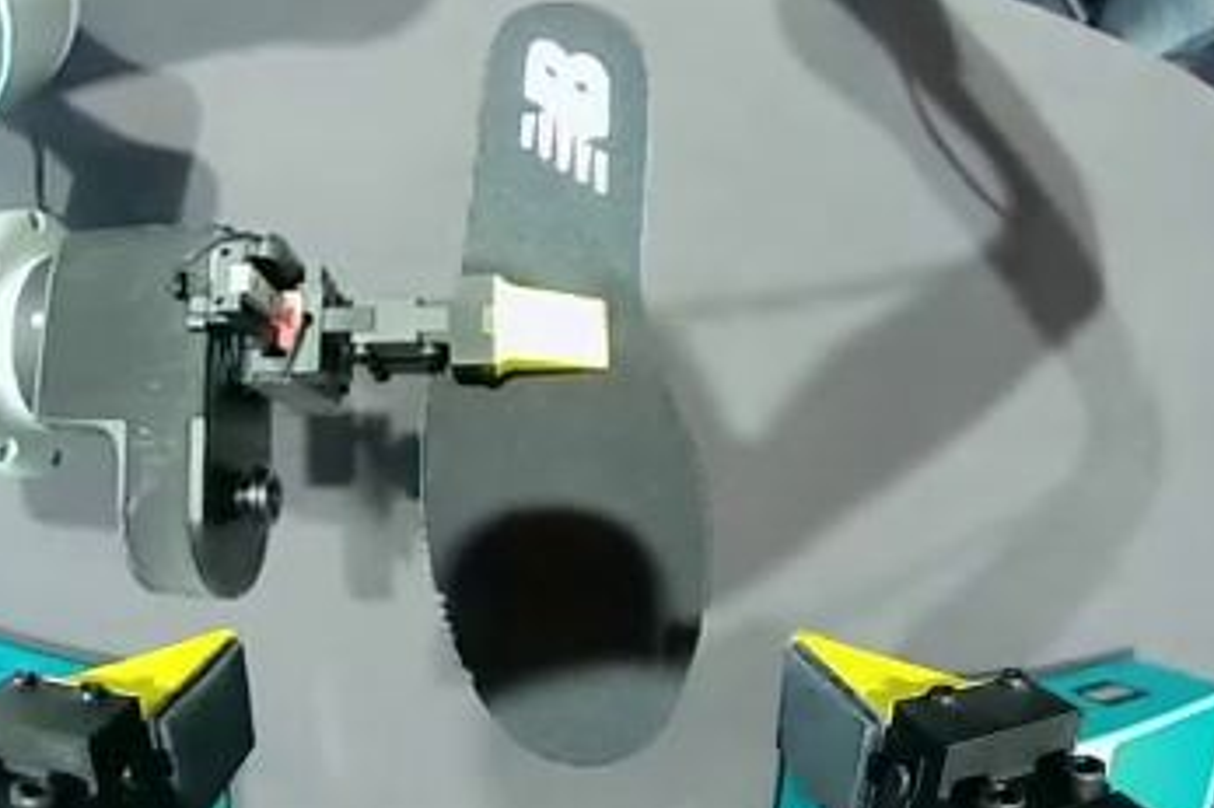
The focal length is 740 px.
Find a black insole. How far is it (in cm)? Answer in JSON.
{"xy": [561, 480], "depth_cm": 22.7}
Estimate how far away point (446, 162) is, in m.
0.49
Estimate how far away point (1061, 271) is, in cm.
51.9
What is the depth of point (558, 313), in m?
0.23
